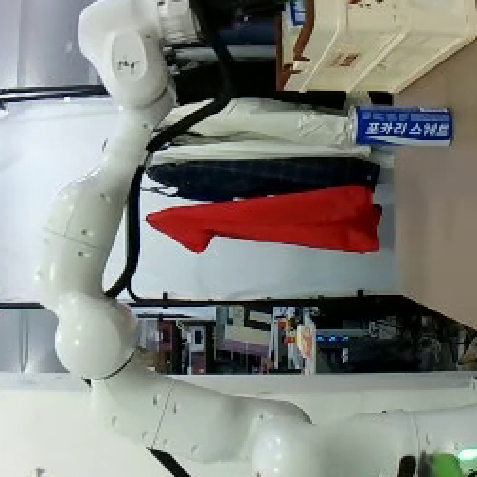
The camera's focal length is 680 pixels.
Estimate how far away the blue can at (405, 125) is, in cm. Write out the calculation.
True span ≈ 12.7 cm
Edges: (356, 125), (453, 125)
Span in pixels = 453 - 356 = 97 px
Depth = focal length × true span / span in pixels = 680 × 12.7 / 97 = 89.0 cm
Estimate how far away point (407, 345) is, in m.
3.899
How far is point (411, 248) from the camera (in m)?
1.065
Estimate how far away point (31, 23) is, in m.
4.366
